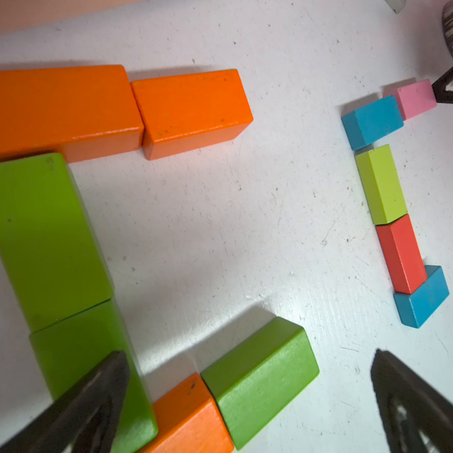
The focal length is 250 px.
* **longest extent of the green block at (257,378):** 6 centimeters
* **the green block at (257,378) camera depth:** 13 centimeters
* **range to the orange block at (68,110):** 10 centimeters
